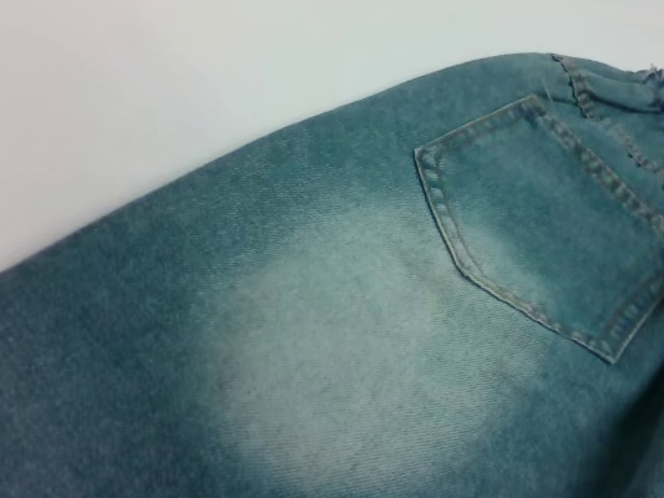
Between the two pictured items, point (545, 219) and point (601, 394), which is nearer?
point (601, 394)

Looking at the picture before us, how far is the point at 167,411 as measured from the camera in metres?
0.20

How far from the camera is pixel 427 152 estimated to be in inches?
12.64

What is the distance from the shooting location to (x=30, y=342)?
0.645 ft

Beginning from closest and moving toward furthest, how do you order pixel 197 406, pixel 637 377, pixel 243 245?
pixel 197 406
pixel 243 245
pixel 637 377

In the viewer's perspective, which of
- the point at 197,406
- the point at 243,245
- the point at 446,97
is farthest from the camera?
the point at 446,97

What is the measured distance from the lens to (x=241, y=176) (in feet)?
0.87

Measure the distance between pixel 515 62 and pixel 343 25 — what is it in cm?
9.2

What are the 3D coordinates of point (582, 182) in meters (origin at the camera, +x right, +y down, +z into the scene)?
(0.118, -0.031, 0.361)

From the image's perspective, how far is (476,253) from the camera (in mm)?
297

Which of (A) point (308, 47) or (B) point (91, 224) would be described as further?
(A) point (308, 47)

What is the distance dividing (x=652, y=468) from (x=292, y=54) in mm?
216

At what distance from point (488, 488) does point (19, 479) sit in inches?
5.23

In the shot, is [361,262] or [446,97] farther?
[446,97]

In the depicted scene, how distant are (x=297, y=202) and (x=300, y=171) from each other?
16 millimetres

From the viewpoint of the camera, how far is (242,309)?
0.23 metres

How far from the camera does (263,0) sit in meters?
0.35

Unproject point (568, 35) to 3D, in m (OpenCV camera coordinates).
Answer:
(0.146, -0.132, 0.475)

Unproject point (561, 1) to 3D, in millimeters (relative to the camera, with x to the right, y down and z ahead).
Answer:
(149, -161, 501)

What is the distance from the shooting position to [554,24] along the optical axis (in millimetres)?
476

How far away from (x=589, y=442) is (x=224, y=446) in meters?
0.13

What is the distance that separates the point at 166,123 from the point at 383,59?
13.2 centimetres

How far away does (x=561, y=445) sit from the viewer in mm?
253
